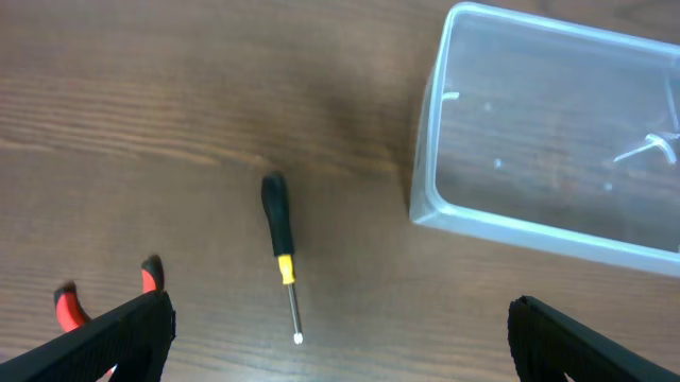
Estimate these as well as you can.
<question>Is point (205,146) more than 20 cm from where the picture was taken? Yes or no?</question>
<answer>yes</answer>
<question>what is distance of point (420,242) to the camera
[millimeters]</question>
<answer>327 mm</answer>
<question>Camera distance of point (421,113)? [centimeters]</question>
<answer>36.7 cm</answer>
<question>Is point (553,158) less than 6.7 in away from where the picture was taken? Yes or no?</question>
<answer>no</answer>
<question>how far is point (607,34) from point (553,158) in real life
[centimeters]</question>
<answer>12.1 cm</answer>
